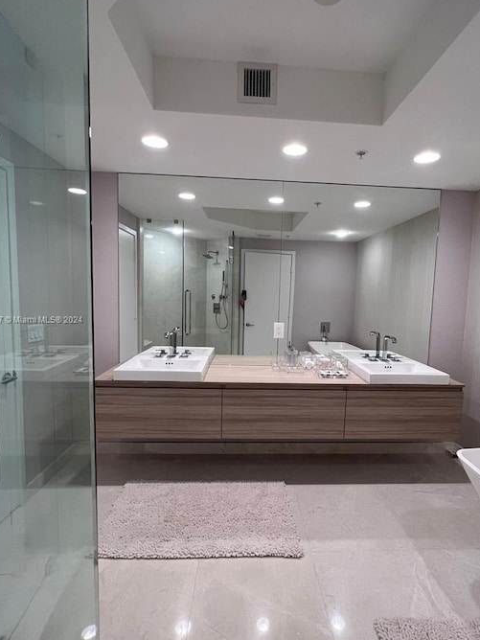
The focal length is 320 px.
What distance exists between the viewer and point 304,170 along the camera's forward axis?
7.84ft

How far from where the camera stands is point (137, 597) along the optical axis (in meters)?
1.49

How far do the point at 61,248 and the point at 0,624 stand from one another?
153 centimetres

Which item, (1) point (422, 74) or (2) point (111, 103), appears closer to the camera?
(1) point (422, 74)

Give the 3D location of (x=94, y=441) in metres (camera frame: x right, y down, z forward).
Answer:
(-0.50, 0.42, 1.14)

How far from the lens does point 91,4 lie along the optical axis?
113cm

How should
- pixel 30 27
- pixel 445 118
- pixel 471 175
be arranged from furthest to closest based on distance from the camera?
pixel 471 175, pixel 445 118, pixel 30 27

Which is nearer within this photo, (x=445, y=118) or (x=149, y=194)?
(x=445, y=118)

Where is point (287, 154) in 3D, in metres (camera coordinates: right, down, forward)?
(0.33, -1.11, 2.11)

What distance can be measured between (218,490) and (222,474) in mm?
209

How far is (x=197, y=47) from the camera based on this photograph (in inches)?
60.8

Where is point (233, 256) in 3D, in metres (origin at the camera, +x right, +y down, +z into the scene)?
(-0.04, -0.55, 2.75)

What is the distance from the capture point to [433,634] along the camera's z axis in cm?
125

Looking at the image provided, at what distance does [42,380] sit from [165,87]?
5.11 feet

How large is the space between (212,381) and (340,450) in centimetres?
140

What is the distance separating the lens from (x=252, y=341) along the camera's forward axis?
2848mm

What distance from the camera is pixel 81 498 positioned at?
1411 mm

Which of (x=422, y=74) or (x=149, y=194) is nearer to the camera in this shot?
(x=422, y=74)

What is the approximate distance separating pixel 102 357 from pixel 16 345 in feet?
4.85

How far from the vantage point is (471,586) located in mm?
1467

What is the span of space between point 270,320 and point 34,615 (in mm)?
2185

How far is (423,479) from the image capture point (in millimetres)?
2386

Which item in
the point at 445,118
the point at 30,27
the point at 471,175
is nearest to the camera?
the point at 30,27
